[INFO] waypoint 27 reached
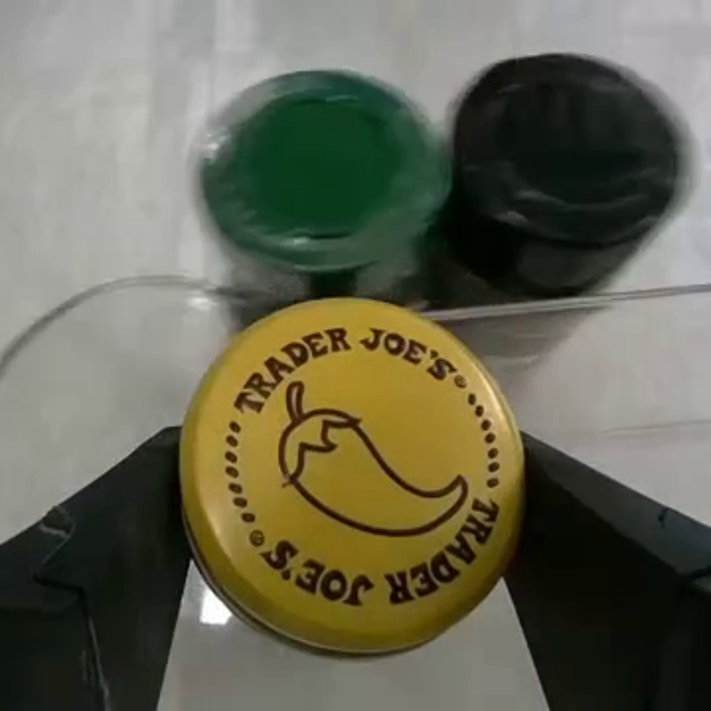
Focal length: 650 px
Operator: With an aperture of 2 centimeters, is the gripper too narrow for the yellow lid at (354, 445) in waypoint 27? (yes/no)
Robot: Yes.
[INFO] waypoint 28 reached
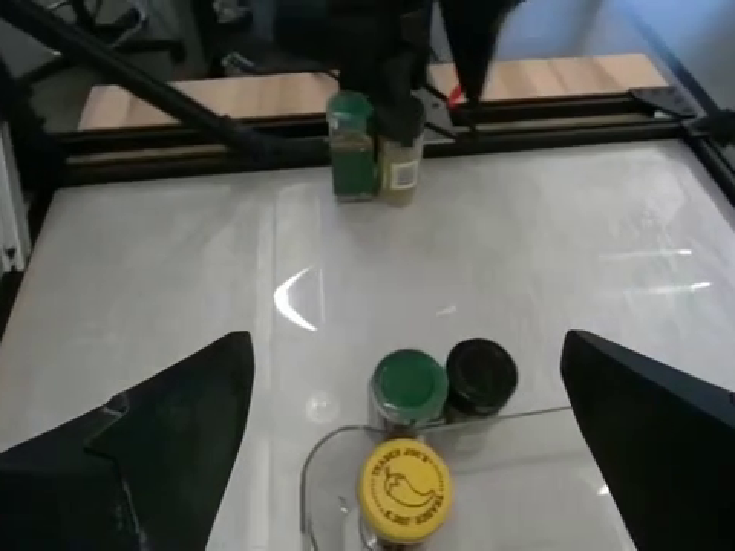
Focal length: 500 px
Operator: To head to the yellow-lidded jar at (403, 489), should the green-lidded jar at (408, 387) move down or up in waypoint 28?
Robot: Down.
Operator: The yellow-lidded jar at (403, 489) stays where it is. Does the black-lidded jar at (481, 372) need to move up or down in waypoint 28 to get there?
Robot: Down.
